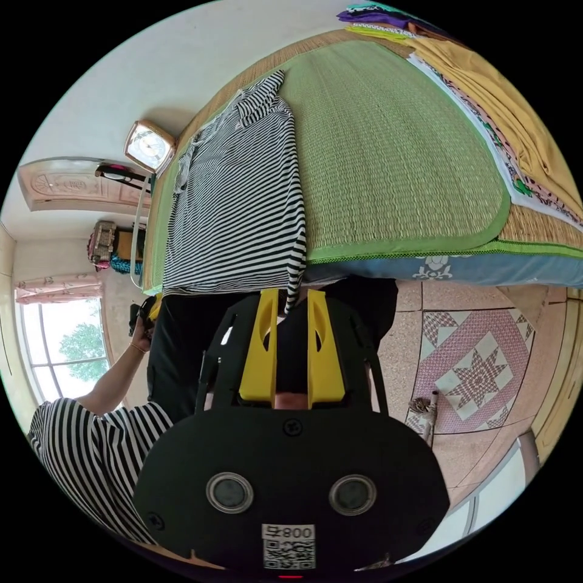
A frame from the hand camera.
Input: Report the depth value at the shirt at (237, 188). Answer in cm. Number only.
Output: 29.2
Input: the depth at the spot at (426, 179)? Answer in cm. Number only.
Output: 12.1
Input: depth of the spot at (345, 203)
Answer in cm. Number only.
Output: 17.6
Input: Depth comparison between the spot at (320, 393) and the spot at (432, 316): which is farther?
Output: spot at (432, 316)
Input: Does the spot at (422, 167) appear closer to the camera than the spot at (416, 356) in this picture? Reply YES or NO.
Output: YES
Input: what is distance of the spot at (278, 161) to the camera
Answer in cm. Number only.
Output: 22.8
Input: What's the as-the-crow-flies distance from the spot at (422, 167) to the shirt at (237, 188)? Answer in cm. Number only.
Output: 31.4
